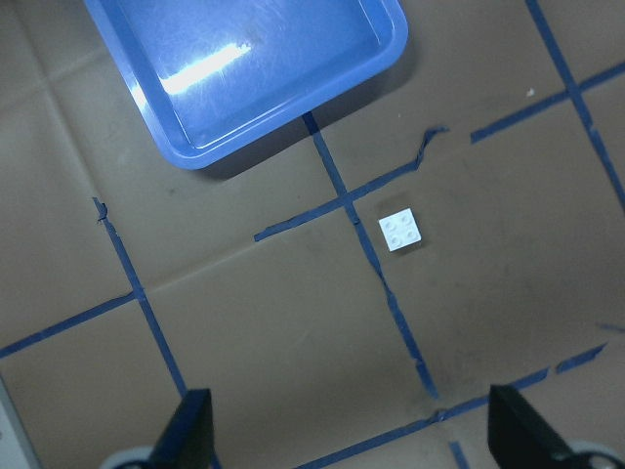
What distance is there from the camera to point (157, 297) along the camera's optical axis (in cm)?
48.3

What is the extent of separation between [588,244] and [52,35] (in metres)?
0.59

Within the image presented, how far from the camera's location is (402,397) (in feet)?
1.51

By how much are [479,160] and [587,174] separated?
3.98 inches

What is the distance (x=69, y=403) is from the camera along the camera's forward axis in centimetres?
49.8

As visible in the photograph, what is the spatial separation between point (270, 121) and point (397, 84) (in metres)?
0.13

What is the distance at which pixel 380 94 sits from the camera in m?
0.45

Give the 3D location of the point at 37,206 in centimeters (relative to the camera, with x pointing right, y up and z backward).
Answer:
(-30.1, 3.0, -49.3)

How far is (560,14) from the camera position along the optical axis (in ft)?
1.41

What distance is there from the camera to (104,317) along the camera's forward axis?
0.49 meters

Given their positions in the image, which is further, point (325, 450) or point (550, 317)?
point (325, 450)

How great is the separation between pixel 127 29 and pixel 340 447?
1.582 ft

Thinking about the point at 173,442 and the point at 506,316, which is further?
the point at 506,316

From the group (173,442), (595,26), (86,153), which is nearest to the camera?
(173,442)

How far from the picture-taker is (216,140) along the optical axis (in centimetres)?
46.7

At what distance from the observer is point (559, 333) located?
44.2 cm

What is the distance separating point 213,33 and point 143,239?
0.740ft

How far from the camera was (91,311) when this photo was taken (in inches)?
19.35

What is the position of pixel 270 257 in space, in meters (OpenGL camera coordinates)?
(-0.045, -0.024, -0.468)

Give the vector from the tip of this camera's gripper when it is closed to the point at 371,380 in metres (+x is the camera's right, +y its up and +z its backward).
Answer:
(0.046, -0.091, -0.303)

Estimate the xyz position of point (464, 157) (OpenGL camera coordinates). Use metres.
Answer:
(0.146, 0.075, -0.444)

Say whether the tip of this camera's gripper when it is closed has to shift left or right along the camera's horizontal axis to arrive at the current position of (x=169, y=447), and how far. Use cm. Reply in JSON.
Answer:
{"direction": "left", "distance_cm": 4.8}

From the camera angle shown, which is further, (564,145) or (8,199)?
(8,199)

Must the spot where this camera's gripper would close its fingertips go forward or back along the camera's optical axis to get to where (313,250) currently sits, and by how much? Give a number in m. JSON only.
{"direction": "forward", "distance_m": 0.303}

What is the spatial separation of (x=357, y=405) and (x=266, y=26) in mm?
396

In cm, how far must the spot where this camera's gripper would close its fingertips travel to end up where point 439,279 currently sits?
31.3

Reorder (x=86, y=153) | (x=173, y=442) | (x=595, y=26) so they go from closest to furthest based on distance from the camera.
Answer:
(x=173, y=442) → (x=595, y=26) → (x=86, y=153)
